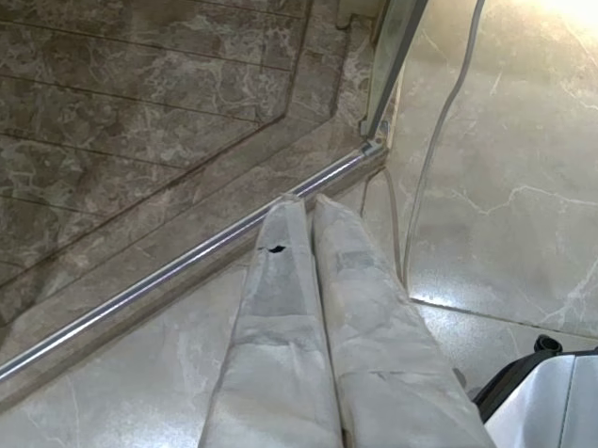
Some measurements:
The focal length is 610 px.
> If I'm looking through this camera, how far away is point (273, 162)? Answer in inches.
27.7 inches.
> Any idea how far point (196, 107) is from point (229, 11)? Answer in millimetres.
137 millimetres.
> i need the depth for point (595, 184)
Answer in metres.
0.748 metres.
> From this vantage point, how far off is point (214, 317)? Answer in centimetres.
66.9 centimetres.
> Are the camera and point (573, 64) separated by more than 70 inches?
Nope.
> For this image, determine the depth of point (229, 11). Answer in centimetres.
76.2 centimetres.
